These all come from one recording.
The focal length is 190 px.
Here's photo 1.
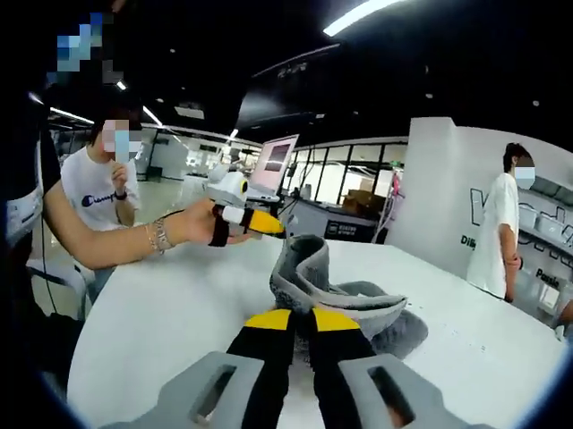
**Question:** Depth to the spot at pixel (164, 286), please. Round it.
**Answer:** Approximately 23 centimeters.

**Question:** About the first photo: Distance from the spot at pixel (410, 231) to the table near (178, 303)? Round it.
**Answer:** Approximately 268 centimeters.

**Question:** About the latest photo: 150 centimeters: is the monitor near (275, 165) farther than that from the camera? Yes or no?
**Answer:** No.

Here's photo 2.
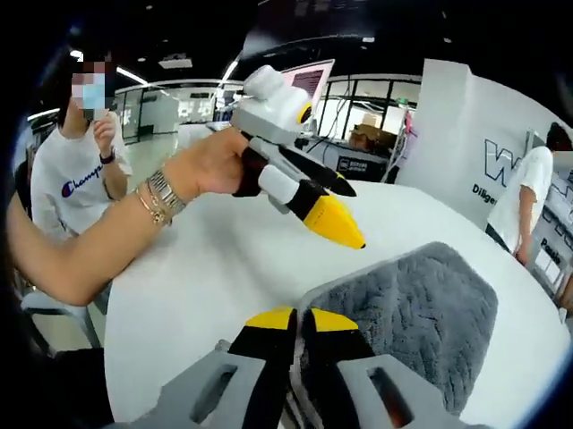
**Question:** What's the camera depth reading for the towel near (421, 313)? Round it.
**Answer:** Approximately 15 centimeters.

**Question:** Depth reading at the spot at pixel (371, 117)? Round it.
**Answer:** Approximately 324 centimeters.

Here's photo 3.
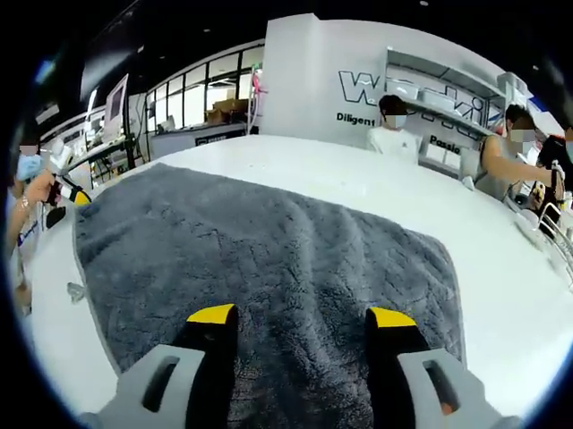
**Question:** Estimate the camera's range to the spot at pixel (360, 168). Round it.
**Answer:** Approximately 51 centimeters.

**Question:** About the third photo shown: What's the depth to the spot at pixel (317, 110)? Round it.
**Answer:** Approximately 221 centimeters.

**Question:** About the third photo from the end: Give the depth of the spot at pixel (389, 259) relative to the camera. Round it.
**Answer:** Approximately 72 centimeters.

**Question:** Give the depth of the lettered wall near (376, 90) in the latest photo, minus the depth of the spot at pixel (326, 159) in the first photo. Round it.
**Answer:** -329 centimeters.

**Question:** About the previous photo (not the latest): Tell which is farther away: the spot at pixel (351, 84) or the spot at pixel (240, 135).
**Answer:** The spot at pixel (351, 84).

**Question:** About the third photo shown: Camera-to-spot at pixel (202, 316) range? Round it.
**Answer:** Approximately 9 centimeters.

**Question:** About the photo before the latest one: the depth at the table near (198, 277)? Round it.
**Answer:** Approximately 18 centimeters.

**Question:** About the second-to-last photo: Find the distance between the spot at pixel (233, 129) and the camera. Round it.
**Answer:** Approximately 17 centimeters.

